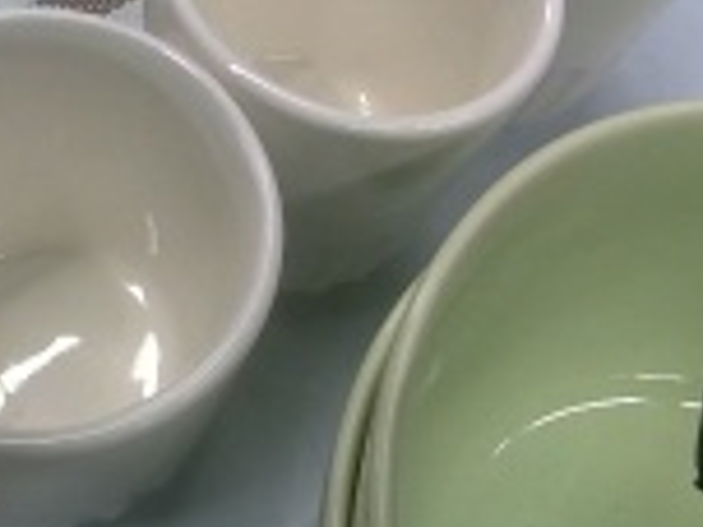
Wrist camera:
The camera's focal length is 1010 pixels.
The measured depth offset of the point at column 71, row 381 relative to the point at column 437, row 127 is 3.5 cm.
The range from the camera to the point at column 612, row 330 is 16.4 cm.
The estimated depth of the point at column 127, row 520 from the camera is 17.5 cm.
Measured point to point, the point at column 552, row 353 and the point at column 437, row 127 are 4.3 cm apart.
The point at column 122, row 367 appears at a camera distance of 18.0 cm.
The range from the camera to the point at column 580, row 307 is 15.8 cm.
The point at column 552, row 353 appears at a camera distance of 16.1 cm.
